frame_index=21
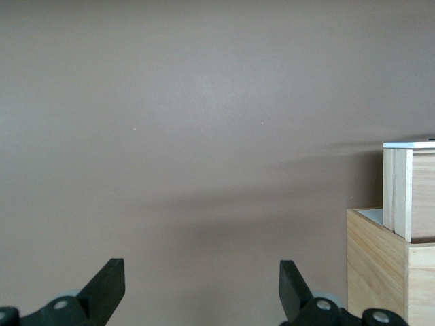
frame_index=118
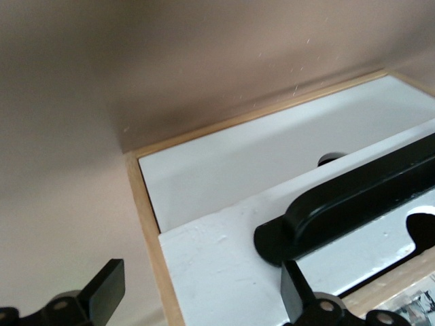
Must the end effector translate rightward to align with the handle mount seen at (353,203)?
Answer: yes
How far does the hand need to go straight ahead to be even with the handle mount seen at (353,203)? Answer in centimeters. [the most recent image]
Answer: roughly 2.9 centimeters
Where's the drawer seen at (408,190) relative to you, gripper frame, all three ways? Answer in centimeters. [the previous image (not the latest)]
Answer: right: 29.9 centimeters, then up: 0.4 centimeters, then forward: 23.6 centimeters
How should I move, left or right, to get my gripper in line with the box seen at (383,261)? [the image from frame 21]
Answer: right
